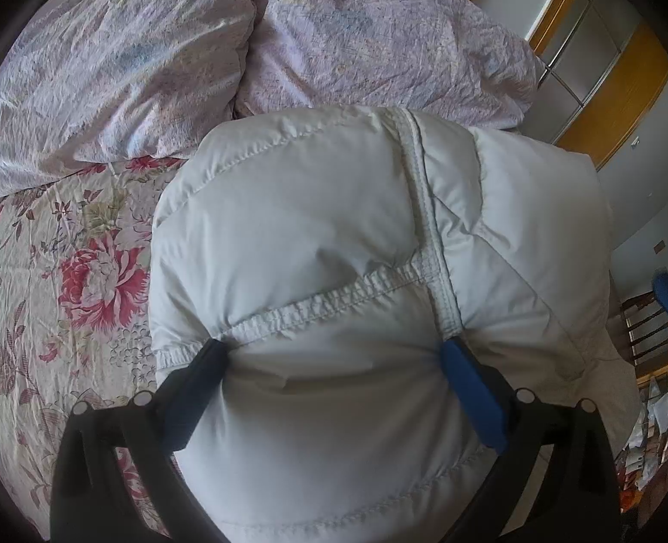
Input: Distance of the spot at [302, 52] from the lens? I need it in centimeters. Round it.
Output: Around 24 centimeters.
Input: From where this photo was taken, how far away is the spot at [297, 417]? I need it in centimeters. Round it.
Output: 9 centimeters or so.
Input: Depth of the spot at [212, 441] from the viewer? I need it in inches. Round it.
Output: It's about 3 inches away.
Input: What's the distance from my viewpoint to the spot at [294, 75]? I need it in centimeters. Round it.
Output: The camera is 27 centimeters from the spot at [294, 75].
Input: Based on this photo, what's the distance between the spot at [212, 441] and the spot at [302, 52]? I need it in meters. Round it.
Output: Straight line: 0.38 meters.
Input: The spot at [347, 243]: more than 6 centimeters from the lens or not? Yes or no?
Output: yes
